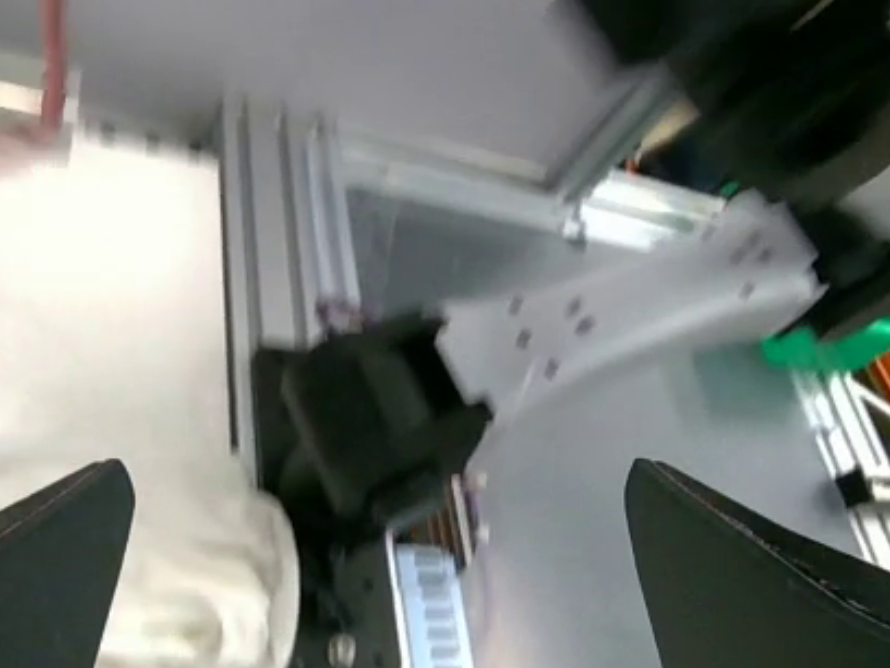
To get the white garment at <201, 621> out of the picture by the longest sideways route, do I slide it left or right?
Right.

Which half of a mirrored copy of this photo contains the part of the white garment at <201, 621>, left or right?
Right.

